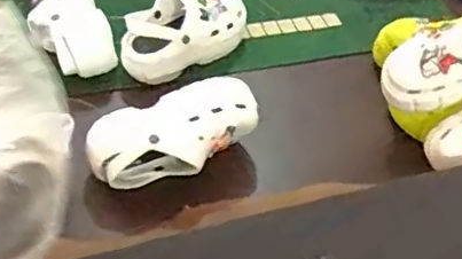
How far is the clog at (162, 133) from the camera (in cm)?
93.2
